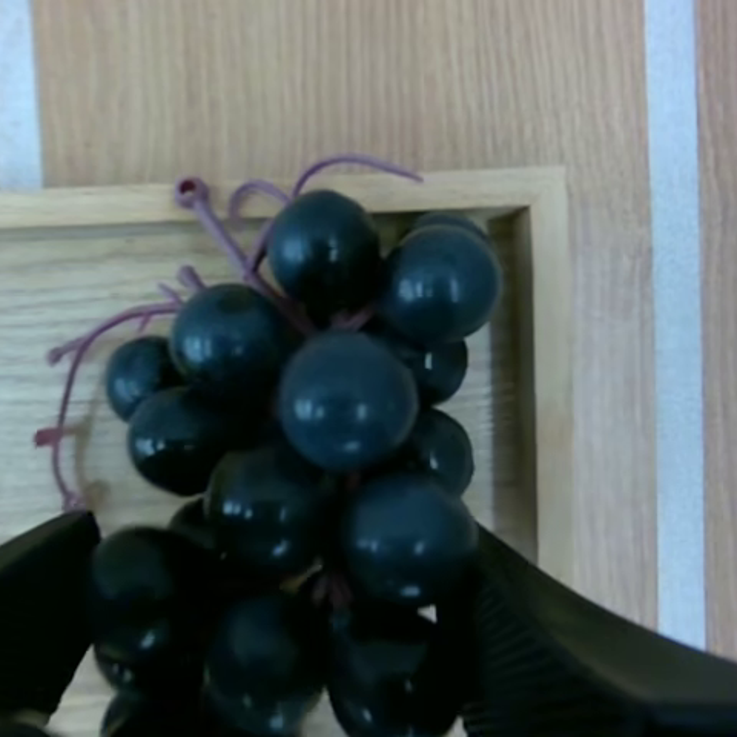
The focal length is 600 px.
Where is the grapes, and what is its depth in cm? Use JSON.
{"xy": [315, 398], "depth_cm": 8.0}
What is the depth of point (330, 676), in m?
0.090
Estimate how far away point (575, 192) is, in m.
0.145
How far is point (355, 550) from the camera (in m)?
0.087
